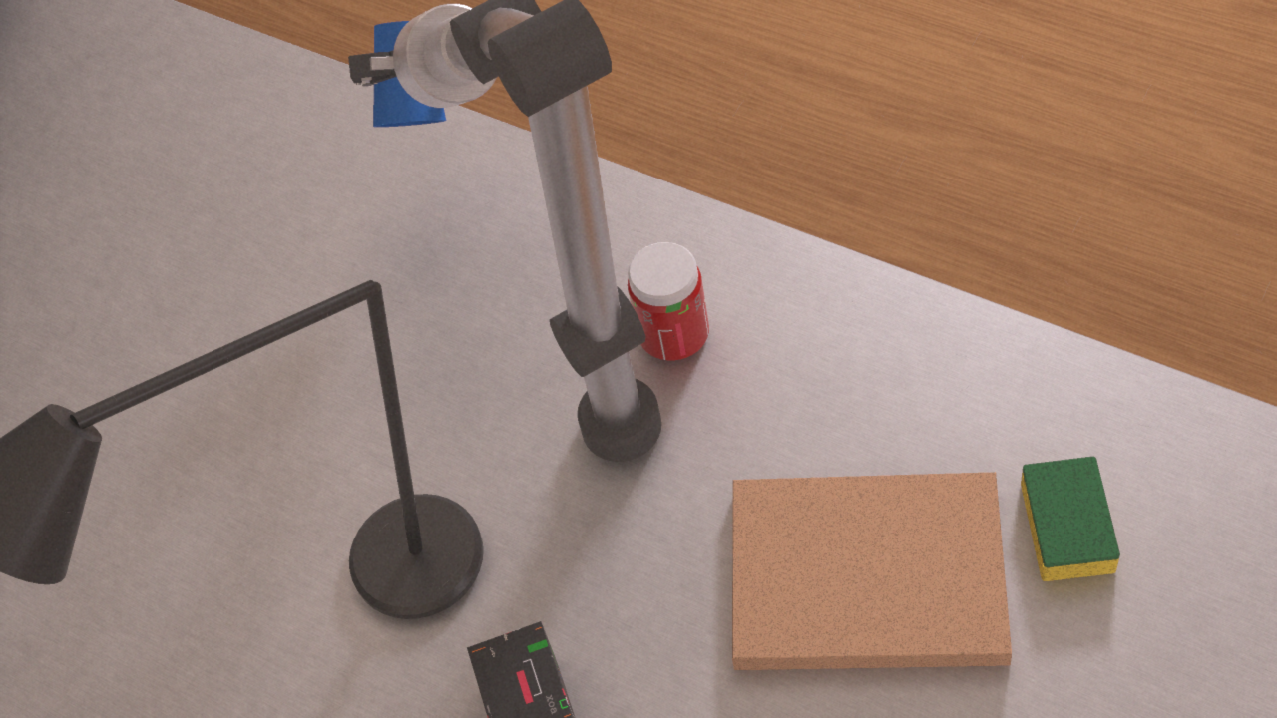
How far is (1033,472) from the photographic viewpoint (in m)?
1.479

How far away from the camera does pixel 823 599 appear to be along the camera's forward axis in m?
1.448

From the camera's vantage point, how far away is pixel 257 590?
1543 mm

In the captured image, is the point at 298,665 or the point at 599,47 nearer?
the point at 599,47

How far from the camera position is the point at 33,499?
1.101m

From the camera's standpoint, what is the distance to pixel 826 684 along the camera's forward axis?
1433 millimetres

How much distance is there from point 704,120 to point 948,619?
1.374 metres

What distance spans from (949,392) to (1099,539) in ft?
0.662

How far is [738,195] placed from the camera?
258.0 centimetres

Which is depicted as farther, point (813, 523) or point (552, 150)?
point (813, 523)

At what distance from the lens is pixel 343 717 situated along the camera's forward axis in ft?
4.818

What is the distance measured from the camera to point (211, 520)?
1589mm

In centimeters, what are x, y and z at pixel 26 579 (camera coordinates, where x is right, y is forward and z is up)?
(-38.2, 110.5, -13.8)

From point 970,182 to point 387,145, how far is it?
1.038 metres

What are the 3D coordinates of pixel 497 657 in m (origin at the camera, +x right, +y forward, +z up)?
(-0.112, 1.397, -0.236)

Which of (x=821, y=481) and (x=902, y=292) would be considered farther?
(x=902, y=292)

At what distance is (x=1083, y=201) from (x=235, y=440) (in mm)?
1357
